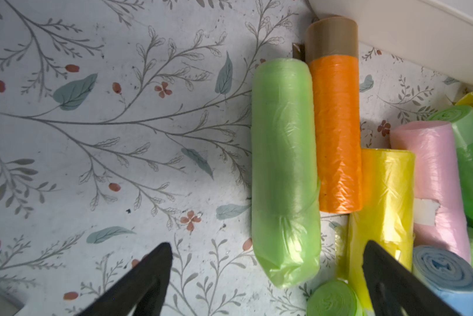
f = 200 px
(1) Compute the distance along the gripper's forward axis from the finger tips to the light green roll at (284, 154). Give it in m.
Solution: 0.055 m
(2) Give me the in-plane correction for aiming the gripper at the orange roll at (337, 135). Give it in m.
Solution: right: 0.056 m, up: 0.022 m
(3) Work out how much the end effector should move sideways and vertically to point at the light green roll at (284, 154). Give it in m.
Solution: right: 0.012 m, up: 0.019 m
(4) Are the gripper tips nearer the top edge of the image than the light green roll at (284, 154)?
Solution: no
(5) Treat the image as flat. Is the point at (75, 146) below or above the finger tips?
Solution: above
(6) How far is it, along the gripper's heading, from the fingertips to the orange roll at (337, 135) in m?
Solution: 0.076 m
